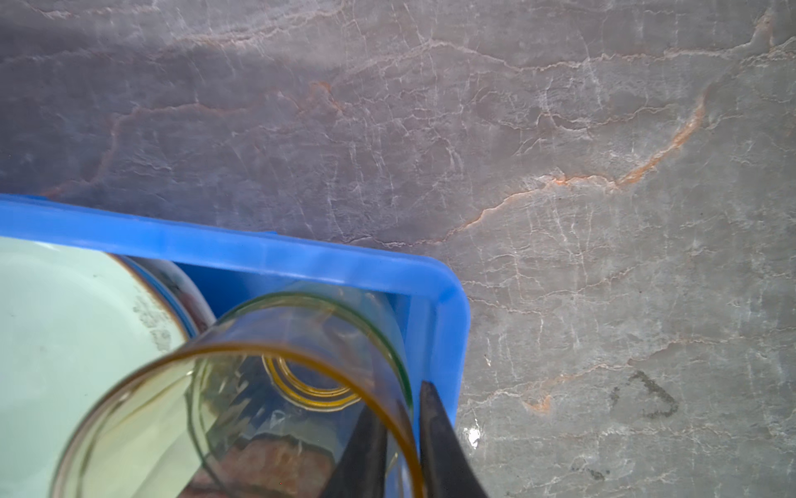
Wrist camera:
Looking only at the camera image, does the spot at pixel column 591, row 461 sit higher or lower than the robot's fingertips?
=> lower
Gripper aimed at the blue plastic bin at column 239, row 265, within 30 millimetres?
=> nope
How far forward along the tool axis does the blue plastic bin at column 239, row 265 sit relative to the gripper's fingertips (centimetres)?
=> 2.1 centimetres
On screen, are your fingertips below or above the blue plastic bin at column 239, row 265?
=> below
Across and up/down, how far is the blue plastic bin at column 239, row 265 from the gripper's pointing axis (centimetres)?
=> left: 5.5 centimetres, up: 3.7 centimetres
